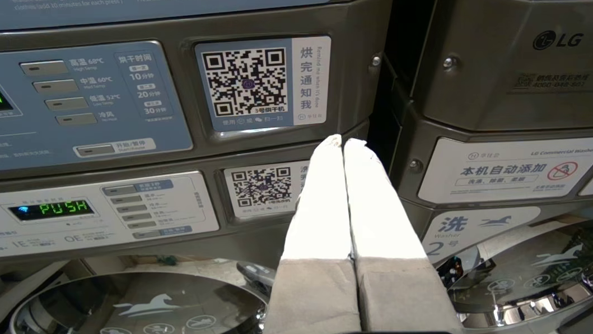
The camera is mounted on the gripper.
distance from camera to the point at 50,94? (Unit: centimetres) 27.3
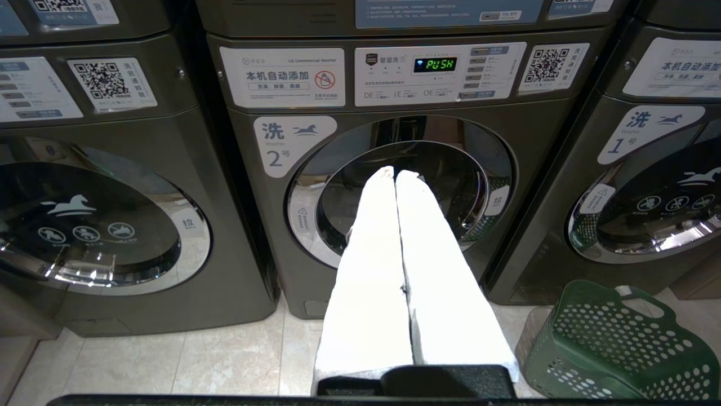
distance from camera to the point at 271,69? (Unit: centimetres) 58.5
